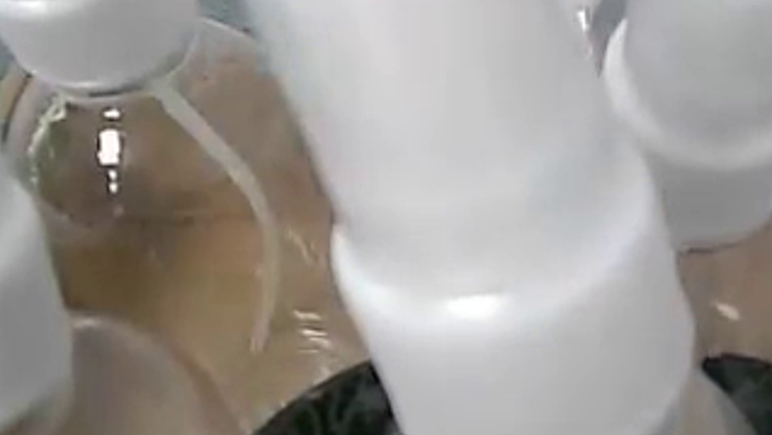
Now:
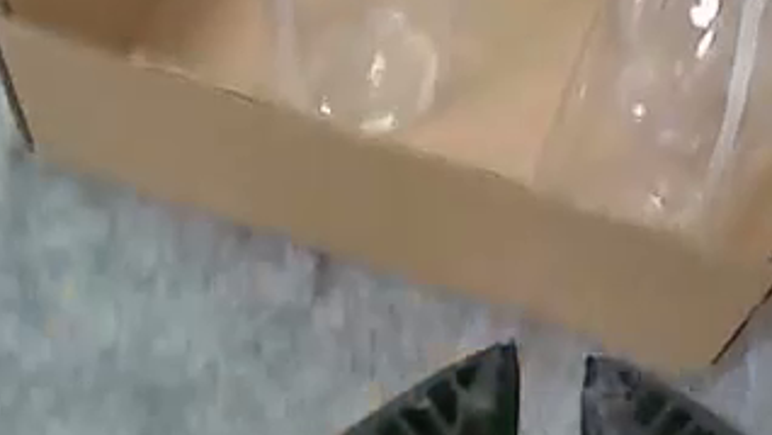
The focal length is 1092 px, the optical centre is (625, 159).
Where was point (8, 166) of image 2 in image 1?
out of view
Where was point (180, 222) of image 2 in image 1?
out of view
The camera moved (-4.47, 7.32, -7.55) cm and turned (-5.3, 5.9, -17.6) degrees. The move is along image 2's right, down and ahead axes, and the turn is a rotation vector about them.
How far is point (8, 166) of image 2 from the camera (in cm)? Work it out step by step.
Match in image 1: out of view, so can't triangulate
Depth by eye ≈ 23.7 cm
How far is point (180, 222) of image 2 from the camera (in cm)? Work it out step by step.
Match in image 1: out of view, so can't triangulate
Depth by eye ≈ 23.9 cm
